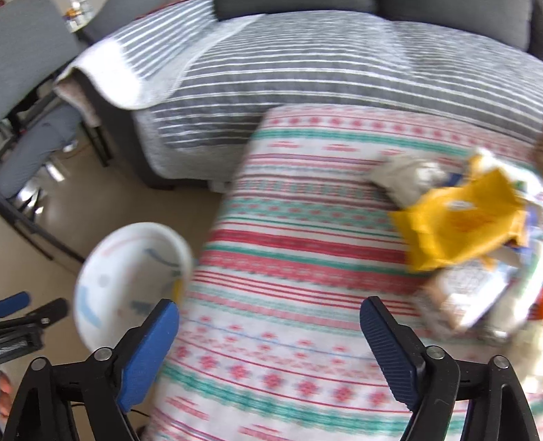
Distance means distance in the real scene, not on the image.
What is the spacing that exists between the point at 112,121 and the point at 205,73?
1.124 ft

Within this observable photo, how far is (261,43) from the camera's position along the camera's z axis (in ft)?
1.423

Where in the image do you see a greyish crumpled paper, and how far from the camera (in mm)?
(405, 177), 246 mm

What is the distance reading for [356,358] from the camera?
169mm

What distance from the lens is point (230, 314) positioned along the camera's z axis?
21.1 centimetres

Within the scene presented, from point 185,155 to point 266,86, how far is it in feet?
0.865

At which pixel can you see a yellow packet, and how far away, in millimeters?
(460,222), 149 millimeters

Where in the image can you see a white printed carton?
(478, 295)

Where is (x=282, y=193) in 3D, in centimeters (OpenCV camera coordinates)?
(1.3, -3.2, 28.4)

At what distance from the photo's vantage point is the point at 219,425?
150mm

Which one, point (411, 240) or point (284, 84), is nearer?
point (411, 240)

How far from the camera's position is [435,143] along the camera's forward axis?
279 millimetres

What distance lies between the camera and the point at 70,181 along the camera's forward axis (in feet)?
3.649

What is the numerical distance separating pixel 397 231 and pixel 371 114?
20.5 centimetres

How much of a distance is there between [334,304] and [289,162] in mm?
186

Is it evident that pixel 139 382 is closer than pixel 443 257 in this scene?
Yes

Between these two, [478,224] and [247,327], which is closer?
[478,224]

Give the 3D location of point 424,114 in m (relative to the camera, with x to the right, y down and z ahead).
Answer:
(0.249, -0.174, 0.314)

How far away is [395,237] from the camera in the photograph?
0.225 m

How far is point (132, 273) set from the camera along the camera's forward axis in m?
0.373
